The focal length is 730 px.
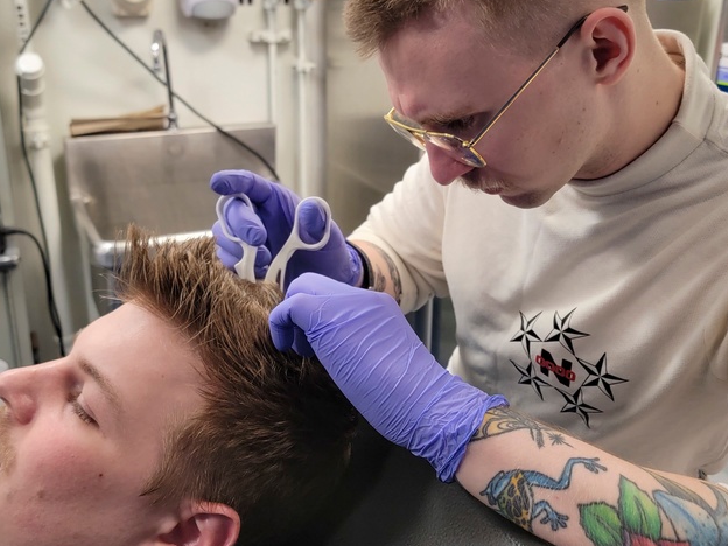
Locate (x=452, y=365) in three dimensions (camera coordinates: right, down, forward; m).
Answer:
(0.18, 0.19, 1.53)

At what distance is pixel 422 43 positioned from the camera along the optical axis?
93 cm

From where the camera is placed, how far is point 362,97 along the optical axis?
8.75ft

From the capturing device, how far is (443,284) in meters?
1.58

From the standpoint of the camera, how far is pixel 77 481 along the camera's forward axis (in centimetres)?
94

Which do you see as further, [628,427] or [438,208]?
[438,208]

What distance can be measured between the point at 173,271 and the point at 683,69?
805 mm

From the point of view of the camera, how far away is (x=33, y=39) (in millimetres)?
2431

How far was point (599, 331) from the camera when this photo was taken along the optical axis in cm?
114

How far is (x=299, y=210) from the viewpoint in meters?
1.21

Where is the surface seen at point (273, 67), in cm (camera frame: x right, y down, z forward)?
(-35, -79, 279)

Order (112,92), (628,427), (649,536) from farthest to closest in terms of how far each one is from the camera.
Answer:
(112,92), (628,427), (649,536)

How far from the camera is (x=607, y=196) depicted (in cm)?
112

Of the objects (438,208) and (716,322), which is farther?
(438,208)

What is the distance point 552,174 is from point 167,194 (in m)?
1.99

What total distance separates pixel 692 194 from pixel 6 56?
2245 mm

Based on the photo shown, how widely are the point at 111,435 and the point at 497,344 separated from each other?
66cm

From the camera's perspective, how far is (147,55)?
260cm

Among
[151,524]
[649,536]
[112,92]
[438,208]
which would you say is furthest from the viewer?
[112,92]

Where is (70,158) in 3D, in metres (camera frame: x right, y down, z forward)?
(-1.03, -0.40, 2.51)

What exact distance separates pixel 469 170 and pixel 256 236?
1.14ft

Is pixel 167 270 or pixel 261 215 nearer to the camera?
pixel 167 270

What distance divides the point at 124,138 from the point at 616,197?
6.36 ft
